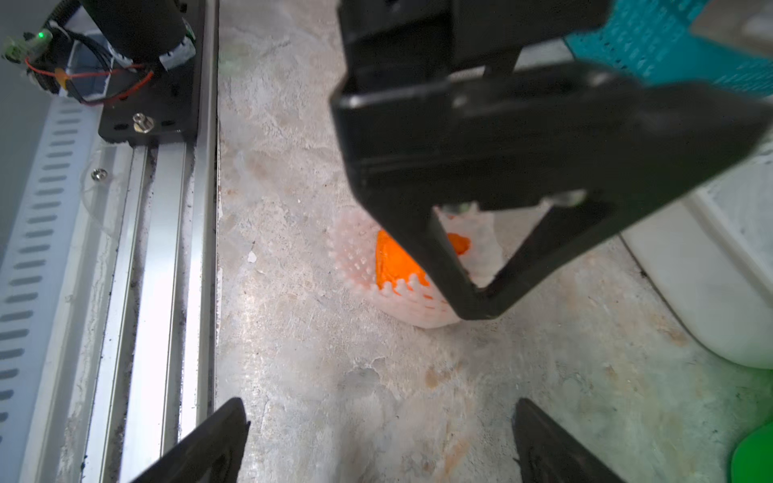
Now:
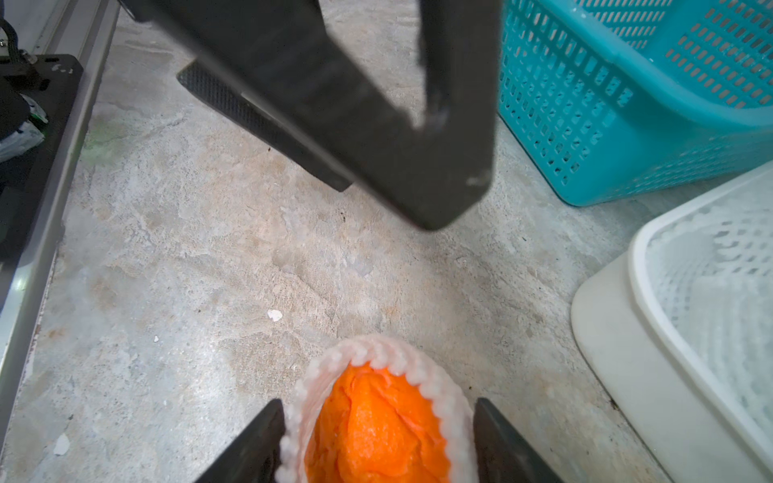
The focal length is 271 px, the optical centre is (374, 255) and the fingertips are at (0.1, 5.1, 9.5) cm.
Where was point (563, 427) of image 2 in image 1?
[600, 284]
